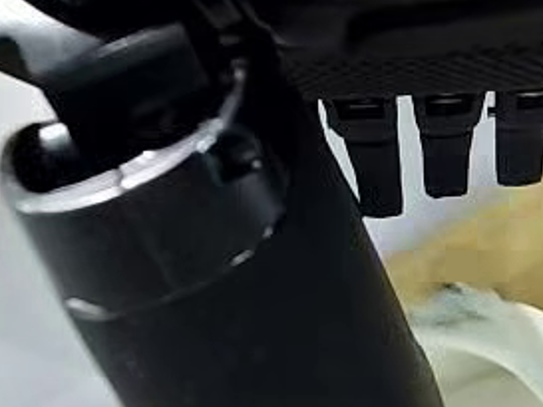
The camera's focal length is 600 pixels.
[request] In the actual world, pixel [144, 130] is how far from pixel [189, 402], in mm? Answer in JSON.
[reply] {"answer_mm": 27}
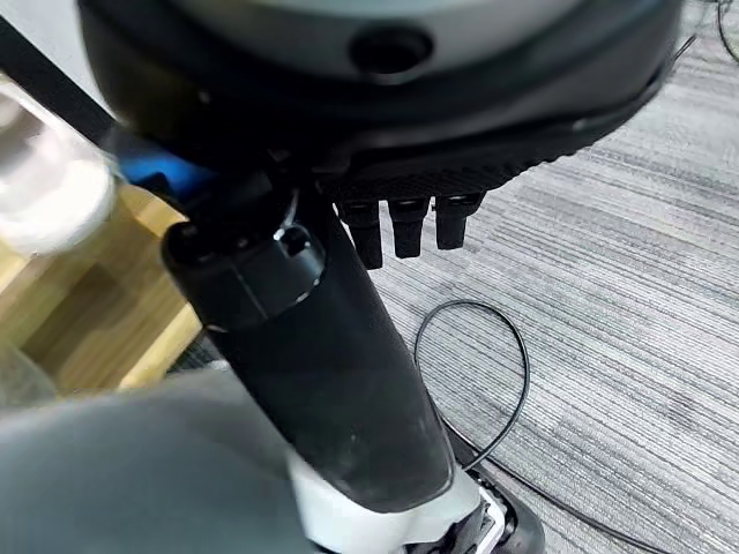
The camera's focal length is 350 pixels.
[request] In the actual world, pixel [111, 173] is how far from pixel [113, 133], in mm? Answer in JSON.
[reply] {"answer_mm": 264}
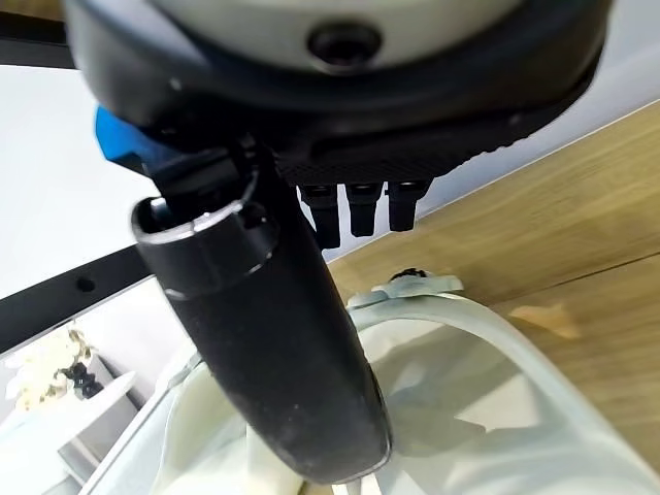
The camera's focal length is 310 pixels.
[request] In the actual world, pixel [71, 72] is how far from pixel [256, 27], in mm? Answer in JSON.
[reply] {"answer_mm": 321}
